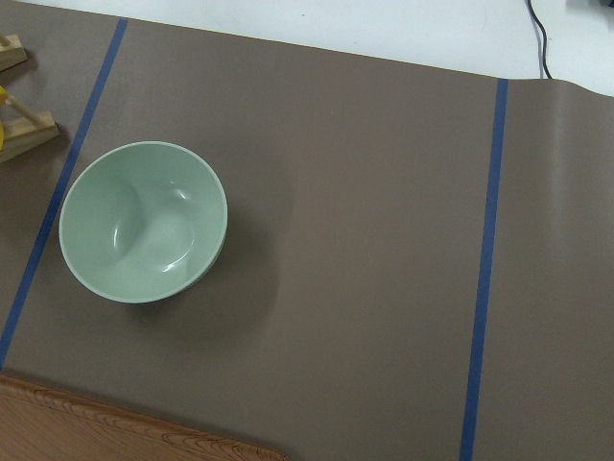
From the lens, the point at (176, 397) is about 36.9 centimetres away.
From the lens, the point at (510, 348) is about 37.5 centimetres away.
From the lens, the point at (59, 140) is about 44.0 centimetres away.
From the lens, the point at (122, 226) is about 40.1 centimetres away.
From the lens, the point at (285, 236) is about 40.7 centimetres away.
